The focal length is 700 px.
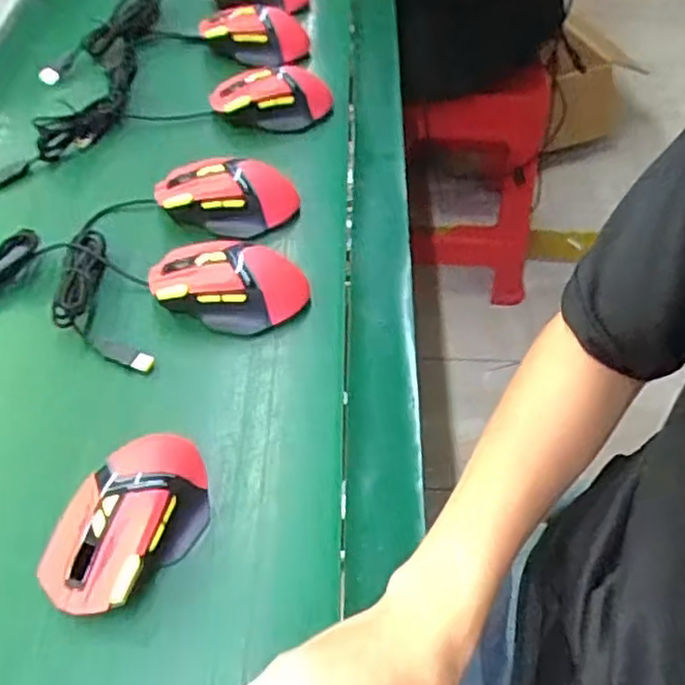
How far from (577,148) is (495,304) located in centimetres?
56.2

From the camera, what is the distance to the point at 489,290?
148.4 centimetres

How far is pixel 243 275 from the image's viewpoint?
1.699ft

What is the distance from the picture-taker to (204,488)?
45.4 centimetres

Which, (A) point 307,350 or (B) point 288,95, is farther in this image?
(B) point 288,95

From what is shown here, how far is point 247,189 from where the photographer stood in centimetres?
58.5

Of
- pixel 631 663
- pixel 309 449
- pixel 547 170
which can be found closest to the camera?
pixel 631 663

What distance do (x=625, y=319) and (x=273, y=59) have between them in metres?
0.499

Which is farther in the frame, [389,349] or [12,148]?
[12,148]

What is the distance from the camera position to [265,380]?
0.511 meters

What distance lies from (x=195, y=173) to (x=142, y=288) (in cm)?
11.2

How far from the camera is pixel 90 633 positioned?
0.397 meters

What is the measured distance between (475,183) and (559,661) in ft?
4.220

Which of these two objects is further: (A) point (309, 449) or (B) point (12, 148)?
(B) point (12, 148)

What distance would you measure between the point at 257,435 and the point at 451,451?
0.853m

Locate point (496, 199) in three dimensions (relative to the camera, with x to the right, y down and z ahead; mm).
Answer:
(374, -349, 1702)

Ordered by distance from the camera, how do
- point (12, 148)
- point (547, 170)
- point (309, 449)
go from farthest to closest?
point (547, 170) > point (12, 148) > point (309, 449)

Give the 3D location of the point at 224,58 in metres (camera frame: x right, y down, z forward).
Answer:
(-0.127, -0.305, 0.752)

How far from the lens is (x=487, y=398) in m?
1.377

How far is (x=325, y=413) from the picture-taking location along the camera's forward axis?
0.510 meters

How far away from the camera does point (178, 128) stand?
68.1cm

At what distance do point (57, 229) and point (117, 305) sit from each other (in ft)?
0.540

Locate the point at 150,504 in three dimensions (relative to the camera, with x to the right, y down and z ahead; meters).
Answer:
(-0.112, 0.094, 0.407)
